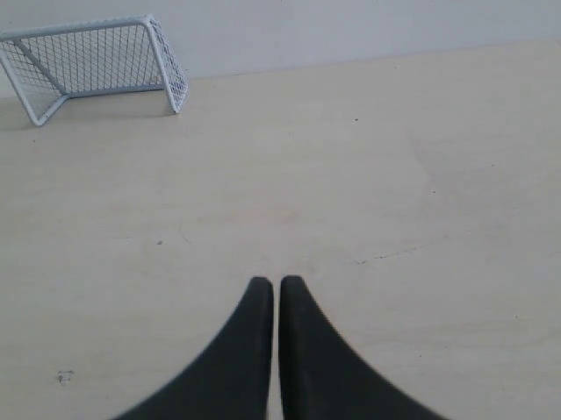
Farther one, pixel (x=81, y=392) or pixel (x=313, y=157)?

pixel (x=313, y=157)

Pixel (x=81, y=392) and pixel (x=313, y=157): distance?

approx. 302 mm

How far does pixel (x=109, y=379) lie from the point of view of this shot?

approx. 296 mm

